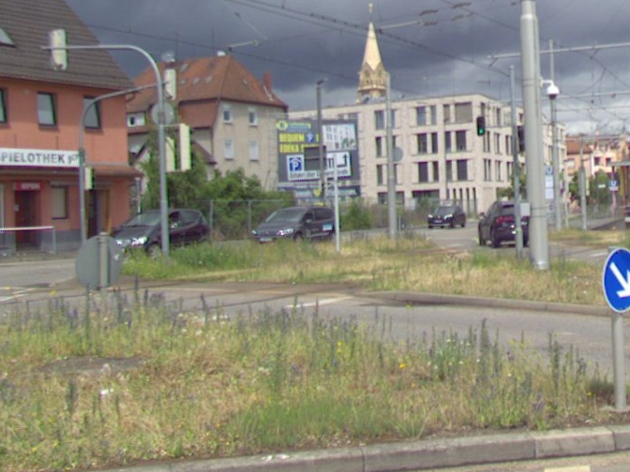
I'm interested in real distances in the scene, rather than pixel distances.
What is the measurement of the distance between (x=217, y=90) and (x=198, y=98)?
169cm

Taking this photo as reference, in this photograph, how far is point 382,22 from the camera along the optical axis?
62.3ft

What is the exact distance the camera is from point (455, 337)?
10.5 meters

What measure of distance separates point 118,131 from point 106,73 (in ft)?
8.09

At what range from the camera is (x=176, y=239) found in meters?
28.9

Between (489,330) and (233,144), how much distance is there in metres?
71.1

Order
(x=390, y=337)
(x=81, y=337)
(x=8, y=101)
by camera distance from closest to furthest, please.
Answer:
1. (x=81, y=337)
2. (x=390, y=337)
3. (x=8, y=101)

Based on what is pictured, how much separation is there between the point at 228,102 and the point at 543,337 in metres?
71.5

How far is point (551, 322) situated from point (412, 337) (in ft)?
7.08

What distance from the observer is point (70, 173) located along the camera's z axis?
126 feet

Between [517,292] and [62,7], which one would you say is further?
[62,7]

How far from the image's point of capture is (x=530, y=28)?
16763 millimetres

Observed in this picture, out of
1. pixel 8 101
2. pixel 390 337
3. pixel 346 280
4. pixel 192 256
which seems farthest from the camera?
pixel 8 101

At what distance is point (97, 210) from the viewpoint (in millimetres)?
40385

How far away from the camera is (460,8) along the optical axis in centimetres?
1777

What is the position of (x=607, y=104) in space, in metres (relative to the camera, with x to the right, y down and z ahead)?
(9.95, -4.33, 30.44)

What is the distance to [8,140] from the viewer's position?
121ft

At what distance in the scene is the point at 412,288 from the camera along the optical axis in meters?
15.6

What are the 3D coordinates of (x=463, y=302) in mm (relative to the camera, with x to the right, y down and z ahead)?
(2187, 942, 13494)

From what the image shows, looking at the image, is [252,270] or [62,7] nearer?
[252,270]

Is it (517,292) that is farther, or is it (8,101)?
(8,101)

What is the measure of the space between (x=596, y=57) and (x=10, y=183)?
21678mm

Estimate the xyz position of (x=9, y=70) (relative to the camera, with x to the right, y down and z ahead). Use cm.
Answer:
(-1114, -608, 3697)
